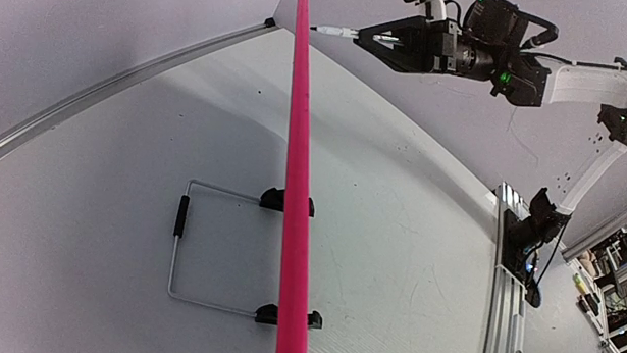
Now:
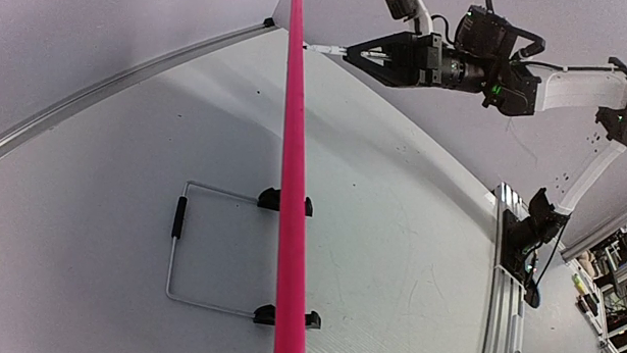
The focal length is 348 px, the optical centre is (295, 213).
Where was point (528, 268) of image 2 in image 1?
[529, 268]
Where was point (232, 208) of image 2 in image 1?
[234, 208]
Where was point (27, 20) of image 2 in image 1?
[28, 20]
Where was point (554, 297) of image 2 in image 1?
[555, 296]
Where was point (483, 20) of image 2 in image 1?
moved
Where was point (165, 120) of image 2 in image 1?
[167, 120]
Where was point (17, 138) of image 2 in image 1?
[19, 137]
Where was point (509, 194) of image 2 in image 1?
[510, 194]
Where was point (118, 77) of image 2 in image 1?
[120, 76]
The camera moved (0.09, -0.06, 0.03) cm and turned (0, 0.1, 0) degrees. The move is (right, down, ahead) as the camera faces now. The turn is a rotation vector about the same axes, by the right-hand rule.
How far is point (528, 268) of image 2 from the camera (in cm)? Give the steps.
Match in image 1: (529, 268)
Lens distortion: too large to triangulate
Depth by eye ≈ 63.7 cm
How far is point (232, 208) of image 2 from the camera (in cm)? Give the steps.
Match in image 1: (234, 208)
Lens distortion: small
Corrected for the turn = (234, 208) rotated by (0, -0.1, 0) degrees = (233, 208)
Disparity in x = 233 - 232 = 1 px, too small to triangulate
Depth by eye ≈ 43.6 cm
